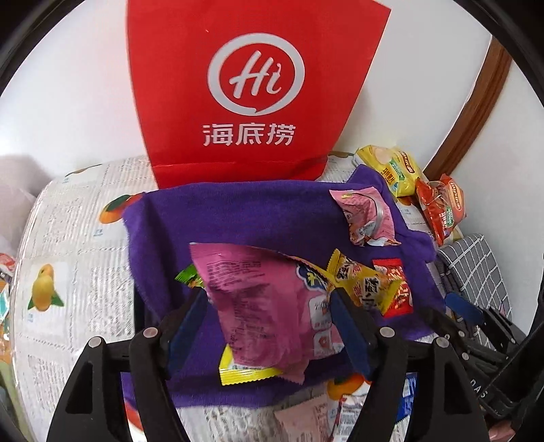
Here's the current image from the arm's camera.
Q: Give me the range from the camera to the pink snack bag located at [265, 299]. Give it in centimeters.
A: About 12.4 centimeters from the camera.
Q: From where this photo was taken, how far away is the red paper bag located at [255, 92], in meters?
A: About 0.155 meters from the camera.
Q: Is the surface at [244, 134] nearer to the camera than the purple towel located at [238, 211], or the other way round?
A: The surface at [244, 134] is closest.
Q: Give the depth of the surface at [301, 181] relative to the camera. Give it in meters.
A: About 0.247 meters.
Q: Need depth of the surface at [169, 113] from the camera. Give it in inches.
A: About 6.1 inches.
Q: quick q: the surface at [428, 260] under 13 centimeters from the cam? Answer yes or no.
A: no
